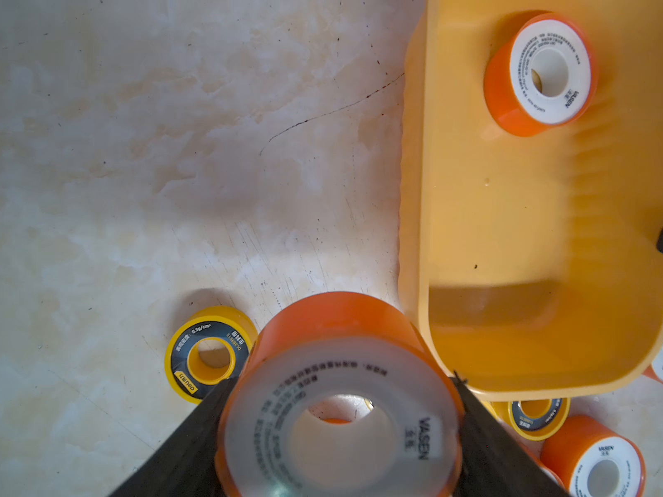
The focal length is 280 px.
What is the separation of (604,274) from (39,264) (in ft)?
1.223

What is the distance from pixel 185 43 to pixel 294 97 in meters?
0.075

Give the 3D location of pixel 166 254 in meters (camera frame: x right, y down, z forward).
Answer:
(-0.108, 0.003, 0.184)

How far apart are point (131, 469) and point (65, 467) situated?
4.0 cm

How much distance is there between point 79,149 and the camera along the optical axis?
0.173 m

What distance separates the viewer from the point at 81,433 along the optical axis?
186 millimetres

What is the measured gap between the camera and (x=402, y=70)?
19.4 cm

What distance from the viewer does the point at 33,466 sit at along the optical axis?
0.605ft

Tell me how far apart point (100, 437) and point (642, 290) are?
1.177ft

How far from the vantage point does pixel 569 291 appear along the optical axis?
8.41 inches

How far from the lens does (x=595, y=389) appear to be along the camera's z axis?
0.161m

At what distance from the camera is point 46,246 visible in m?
0.175

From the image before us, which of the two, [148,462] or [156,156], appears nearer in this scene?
[148,462]

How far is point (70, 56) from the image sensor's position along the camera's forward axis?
0.169 metres

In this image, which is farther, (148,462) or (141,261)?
(141,261)

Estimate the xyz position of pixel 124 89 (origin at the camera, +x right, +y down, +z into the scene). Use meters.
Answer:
(-0.130, -0.094, 0.174)

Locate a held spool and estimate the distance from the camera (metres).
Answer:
(335, 319), 0.074 metres

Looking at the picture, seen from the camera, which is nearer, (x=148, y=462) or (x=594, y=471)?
(x=148, y=462)
